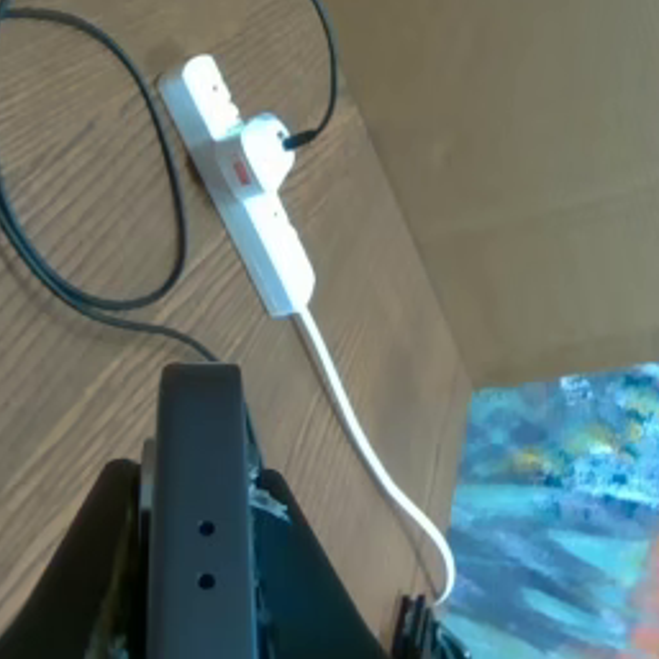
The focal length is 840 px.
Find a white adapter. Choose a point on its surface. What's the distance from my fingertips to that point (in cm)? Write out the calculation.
Where the fingertips would meet: pixel (199, 504), depth: about 9.5 cm
White adapter: pixel (237, 147), depth: about 59.0 cm
Ahead = object depth - fingertip depth = 59.0 - 9.5 = 49.5 cm
Right of the fingertips: about 2.2 cm
Down from the fingertips: about -7.7 cm
Straight-line distance = sqrt(ahead^2 + right^2 + down^2) = sqrt(49.5^2 + 2.2^2 + (-7.7)^2) = 50.1 cm
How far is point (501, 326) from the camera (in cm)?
101.7
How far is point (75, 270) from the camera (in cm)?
46.9
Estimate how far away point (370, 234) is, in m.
0.891
